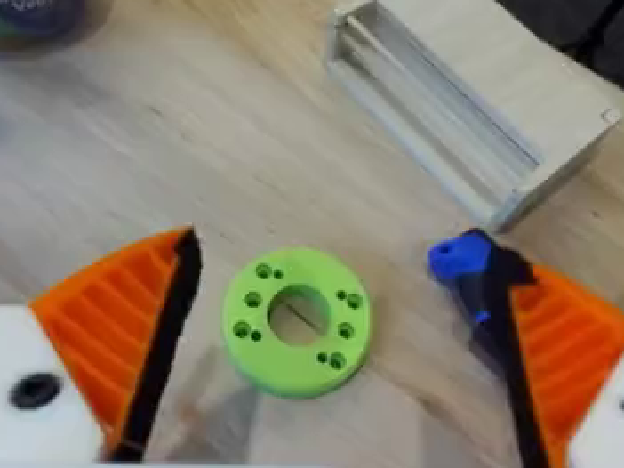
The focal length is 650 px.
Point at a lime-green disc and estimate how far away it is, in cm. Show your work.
Position in the image: (294, 371)
Edges: (223, 322), (370, 322)
Apparent size = 370 - 223 = 147 px
True size ≈ 8.5 cm
Depth = focal length × true size / apparent size = 650 × 8.5 / 147 = 37.6 cm
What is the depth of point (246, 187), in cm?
43.4
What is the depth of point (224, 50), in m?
0.485
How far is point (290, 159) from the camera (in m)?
0.450
